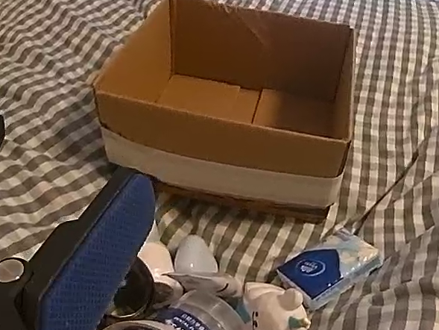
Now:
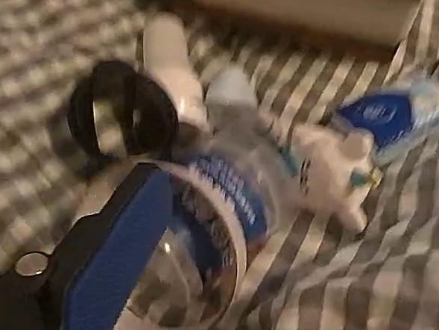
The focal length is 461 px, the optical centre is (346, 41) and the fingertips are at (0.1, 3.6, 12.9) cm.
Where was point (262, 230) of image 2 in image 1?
out of view
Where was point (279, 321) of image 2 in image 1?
out of view
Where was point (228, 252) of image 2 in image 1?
out of view
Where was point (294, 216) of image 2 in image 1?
out of view
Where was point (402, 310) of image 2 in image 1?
out of view
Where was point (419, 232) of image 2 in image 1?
out of view
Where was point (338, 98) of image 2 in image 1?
[282, 255]
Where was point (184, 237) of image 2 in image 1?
out of view
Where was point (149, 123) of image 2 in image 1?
[132, 286]
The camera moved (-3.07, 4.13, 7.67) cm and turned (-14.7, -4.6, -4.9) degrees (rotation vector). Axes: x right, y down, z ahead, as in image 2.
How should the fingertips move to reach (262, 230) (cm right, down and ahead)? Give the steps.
In image 1: out of view, so can't triangulate
Depth by eye ≈ 21.5 cm
Right of the camera ≈ -4.2 cm
Down from the camera ≈ 9.5 cm
Offset = (right, down, depth) - fingertips = (-4.2, 9.5, 21.5) - (0.1, 3.6, 12.9) = (-4.3, 5.9, 8.6) cm
Would closing now pinch that exact spot? no
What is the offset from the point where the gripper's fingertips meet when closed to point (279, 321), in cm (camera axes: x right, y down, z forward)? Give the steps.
In image 1: out of view, so can't triangulate
Depth by eye ≈ 15.4 cm
Right of the camera ≈ -2.6 cm
Down from the camera ≈ 10.9 cm
Offset = (right, down, depth) - fingertips = (-2.6, 10.9, 15.4) - (0.1, 3.6, 12.9) = (-2.7, 7.3, 2.5) cm
Would closing now pinch that exact spot? no
